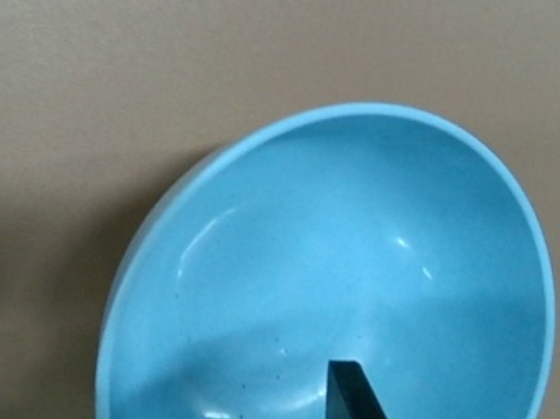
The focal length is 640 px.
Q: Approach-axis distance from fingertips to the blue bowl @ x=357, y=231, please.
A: Approximately 4.7cm.
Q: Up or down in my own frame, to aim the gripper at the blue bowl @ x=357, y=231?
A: Up.
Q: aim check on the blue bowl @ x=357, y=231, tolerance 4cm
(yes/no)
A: no
